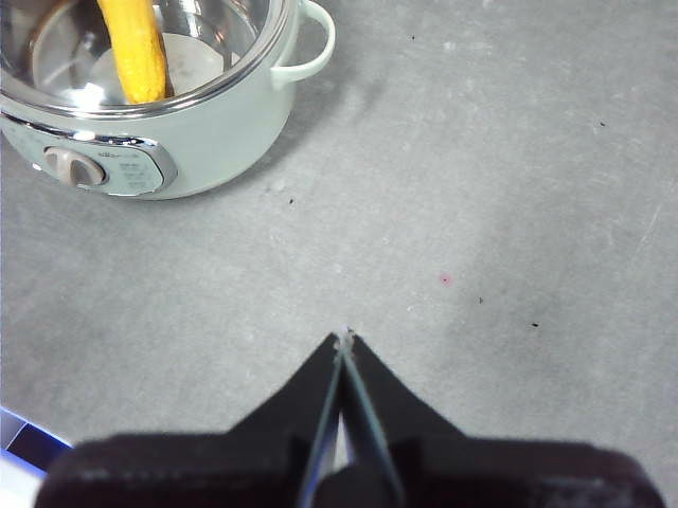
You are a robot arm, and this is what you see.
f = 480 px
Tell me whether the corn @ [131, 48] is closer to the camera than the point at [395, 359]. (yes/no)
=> yes
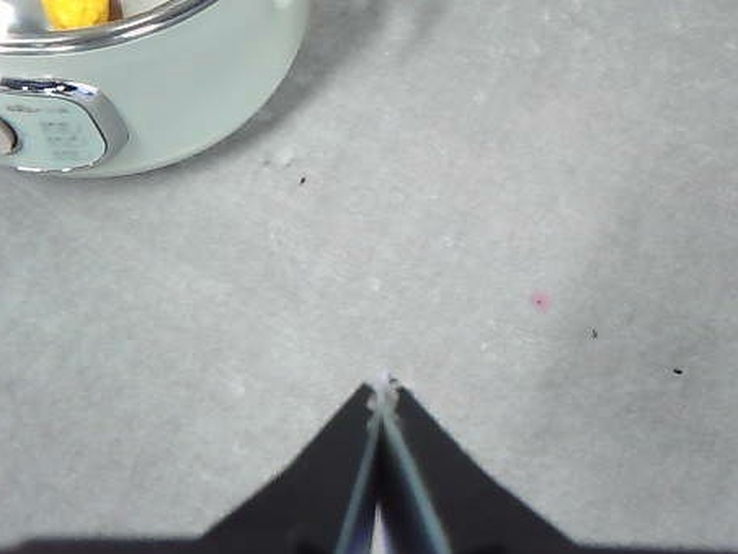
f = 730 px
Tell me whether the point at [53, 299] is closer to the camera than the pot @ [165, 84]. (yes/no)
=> no
